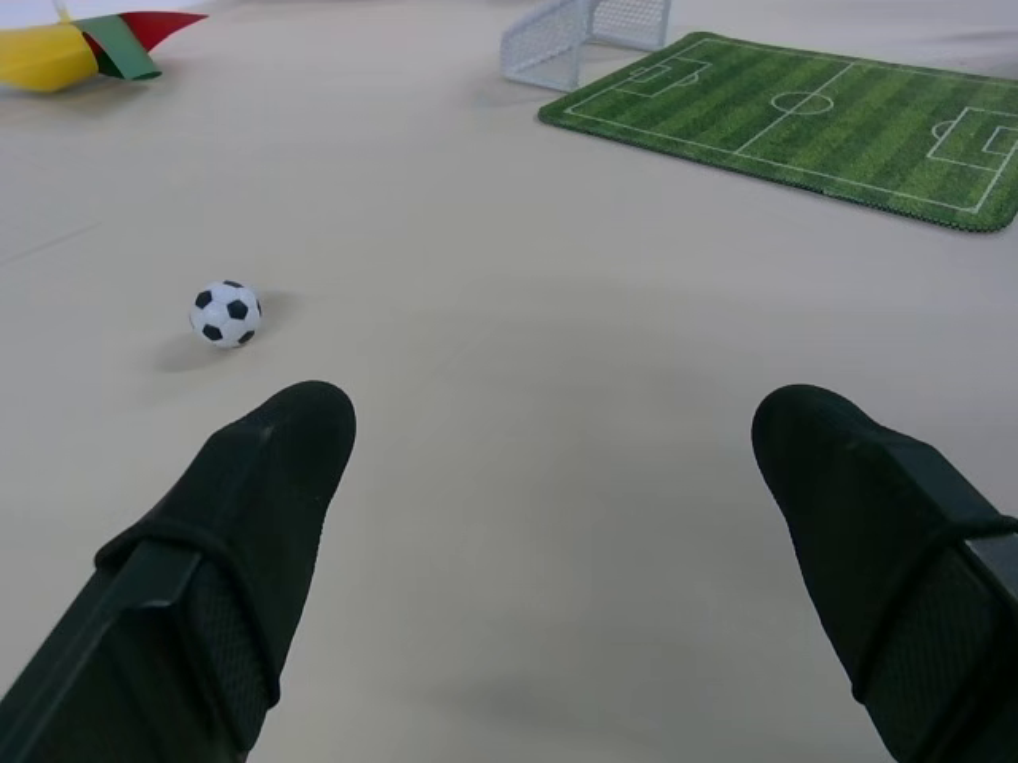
Is the breadth of the soccer ball smaller than 1 centimeter?
No.
Please compare the soccer ball and the goal and say which is nearer to the camera.
The soccer ball.
